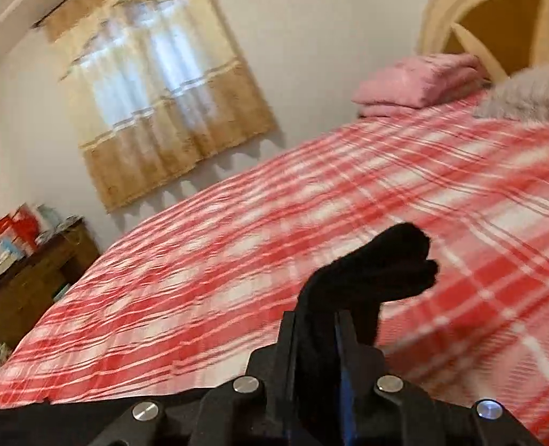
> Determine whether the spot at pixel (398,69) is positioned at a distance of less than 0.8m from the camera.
No
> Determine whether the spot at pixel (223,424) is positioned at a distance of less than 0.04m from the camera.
No
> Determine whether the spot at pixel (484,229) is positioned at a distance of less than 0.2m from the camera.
No
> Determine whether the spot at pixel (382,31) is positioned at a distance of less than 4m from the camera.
Yes
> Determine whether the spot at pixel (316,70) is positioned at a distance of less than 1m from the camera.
No
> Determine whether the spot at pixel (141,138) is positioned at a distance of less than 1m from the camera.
No
